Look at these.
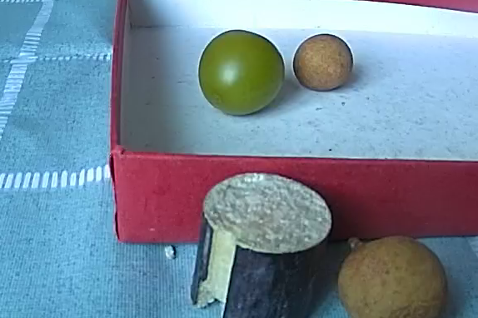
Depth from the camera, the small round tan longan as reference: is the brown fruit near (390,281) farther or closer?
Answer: closer
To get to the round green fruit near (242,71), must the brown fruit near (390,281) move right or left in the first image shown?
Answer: left
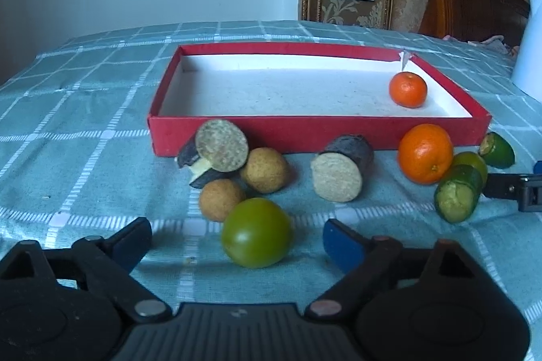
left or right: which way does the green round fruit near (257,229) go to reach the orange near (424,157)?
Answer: right
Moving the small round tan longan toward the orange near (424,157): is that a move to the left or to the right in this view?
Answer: right
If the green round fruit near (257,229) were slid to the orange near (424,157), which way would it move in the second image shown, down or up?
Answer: up
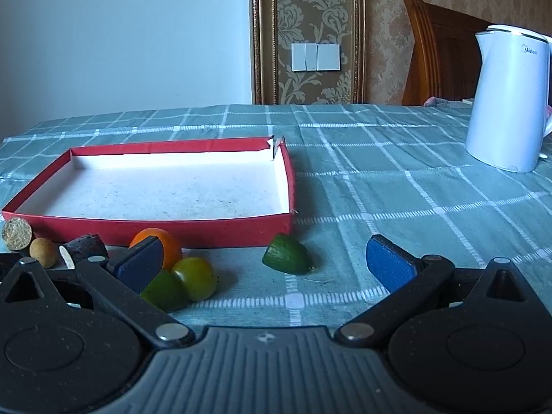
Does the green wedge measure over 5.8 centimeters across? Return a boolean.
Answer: False
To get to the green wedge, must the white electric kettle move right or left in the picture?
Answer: left
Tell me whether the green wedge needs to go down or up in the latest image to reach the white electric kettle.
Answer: up
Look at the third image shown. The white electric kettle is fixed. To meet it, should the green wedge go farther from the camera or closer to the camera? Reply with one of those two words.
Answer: farther
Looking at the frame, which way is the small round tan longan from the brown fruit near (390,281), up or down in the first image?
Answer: up
